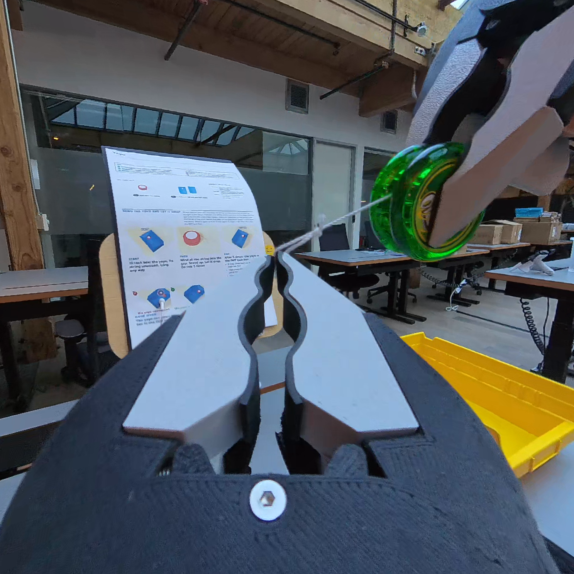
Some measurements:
For this image, determine the depth of point (353,260). Round it.
Answer: 264 centimetres
Would point (315,324) be more than 13 centimetres from the camera in this shot?
Answer: No
distance from camera to point (303,88)? Round it.
Answer: 475 centimetres
From this vantage point, how far off is point (322,17)? Round it.
Answer: 326 centimetres
Find the depth of point (346,22). Round it.
Answer: 344 centimetres
Distance of point (525,439) from the lens? Round it.
Answer: 53 centimetres
